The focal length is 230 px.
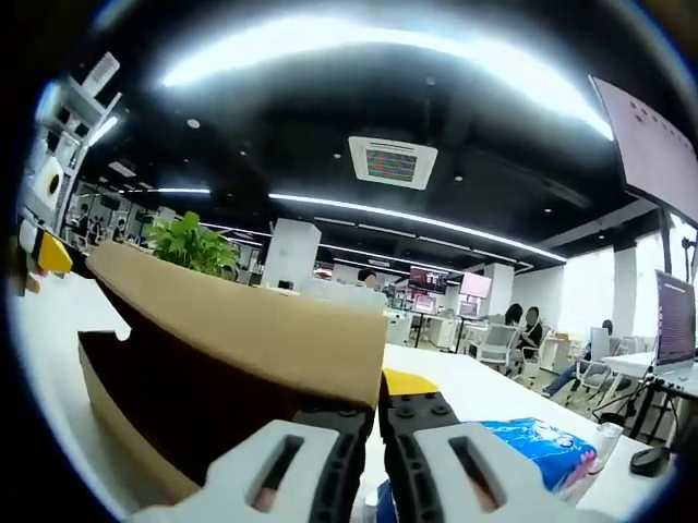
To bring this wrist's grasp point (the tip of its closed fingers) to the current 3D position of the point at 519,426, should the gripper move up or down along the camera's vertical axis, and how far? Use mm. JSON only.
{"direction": "down", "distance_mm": 74}

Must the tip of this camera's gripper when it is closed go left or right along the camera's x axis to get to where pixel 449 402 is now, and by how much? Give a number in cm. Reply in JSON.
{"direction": "right", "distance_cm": 17.2}

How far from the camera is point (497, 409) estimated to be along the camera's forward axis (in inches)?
14.90

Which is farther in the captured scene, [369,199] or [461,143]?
[369,199]

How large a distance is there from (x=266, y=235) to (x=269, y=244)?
257mm

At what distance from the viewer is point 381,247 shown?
470.9 cm

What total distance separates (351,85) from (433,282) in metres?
2.883

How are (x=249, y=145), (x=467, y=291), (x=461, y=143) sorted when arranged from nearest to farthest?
(x=461, y=143) < (x=249, y=145) < (x=467, y=291)

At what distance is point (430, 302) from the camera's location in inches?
137.49

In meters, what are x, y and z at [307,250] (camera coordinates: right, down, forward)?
(-1.261, -0.336, 4.679)

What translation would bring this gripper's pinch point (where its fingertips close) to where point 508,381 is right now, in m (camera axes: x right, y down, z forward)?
(0.460, 0.332, 0.460)

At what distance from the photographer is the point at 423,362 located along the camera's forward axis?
2.539 feet

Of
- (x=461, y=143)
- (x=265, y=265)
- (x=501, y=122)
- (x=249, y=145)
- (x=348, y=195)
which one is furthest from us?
(x=265, y=265)

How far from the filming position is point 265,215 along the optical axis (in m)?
4.818

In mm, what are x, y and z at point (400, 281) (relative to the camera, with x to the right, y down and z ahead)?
(675, 315, 4608)

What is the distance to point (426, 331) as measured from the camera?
18.047 ft

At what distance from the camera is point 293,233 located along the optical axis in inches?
185.32

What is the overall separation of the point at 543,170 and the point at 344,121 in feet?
8.028

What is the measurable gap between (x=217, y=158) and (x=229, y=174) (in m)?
0.512

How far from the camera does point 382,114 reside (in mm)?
1929

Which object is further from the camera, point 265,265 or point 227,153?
point 265,265

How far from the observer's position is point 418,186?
286.0 cm

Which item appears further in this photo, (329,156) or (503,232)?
(503,232)

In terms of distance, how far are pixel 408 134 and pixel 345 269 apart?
304.5 cm

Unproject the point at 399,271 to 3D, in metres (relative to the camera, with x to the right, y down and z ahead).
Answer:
(0.656, 0.116, 4.634)

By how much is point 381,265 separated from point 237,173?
3304 mm

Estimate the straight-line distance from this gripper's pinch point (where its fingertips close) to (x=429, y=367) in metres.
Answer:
0.684
